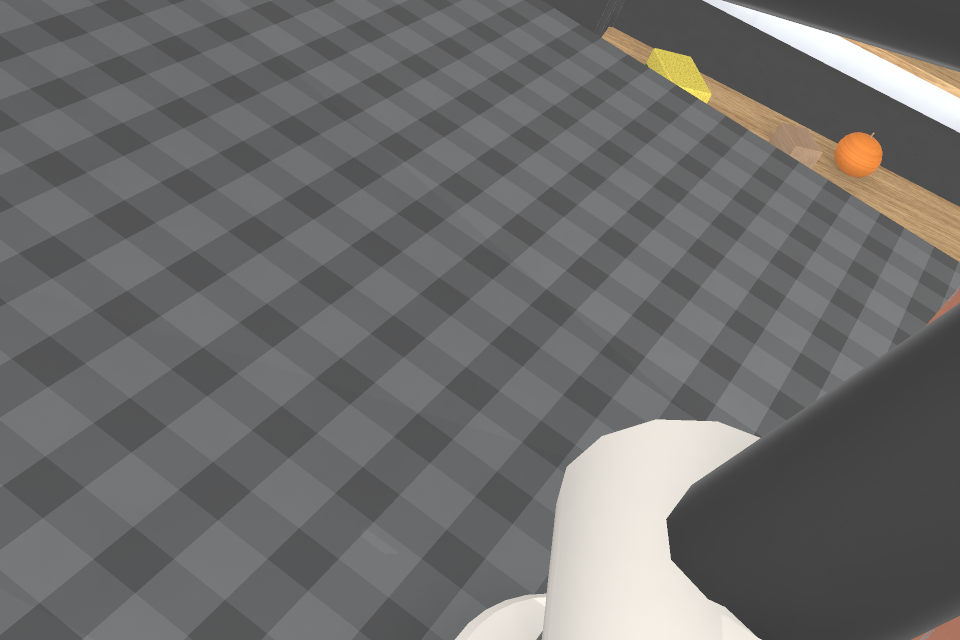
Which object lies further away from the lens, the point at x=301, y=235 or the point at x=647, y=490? the point at x=301, y=235
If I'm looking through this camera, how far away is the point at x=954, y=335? 29.9 centimeters
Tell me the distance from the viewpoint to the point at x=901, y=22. 23.1 centimeters
